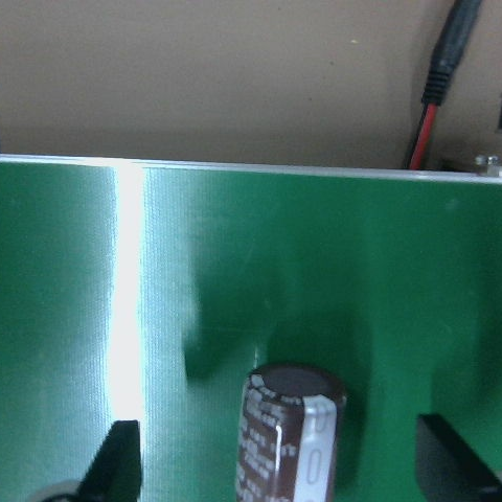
From the wrist cam's point of view, where is the capacitor relative to the gripper's aim, horizontally and vertically? Give it in millimeters. Answer: 3 mm right, then 21 mm up.
Tell me the distance between the camera and the capacitor. Give it in millimeters. Answer: 131 mm.
